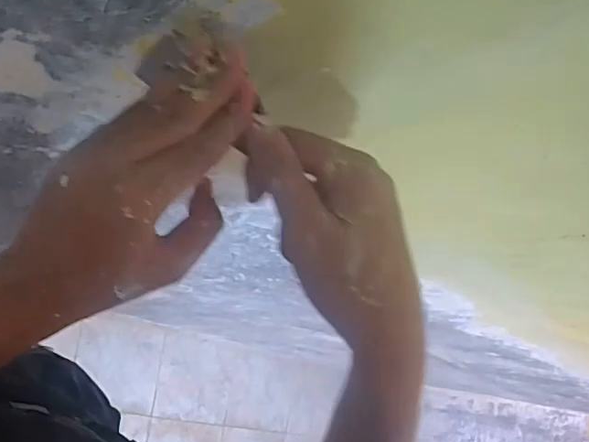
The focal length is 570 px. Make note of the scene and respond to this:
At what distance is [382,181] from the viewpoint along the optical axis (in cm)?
30.1

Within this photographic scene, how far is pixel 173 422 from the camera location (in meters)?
2.374

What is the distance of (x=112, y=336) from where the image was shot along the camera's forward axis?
7.004 feet

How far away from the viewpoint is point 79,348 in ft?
6.833
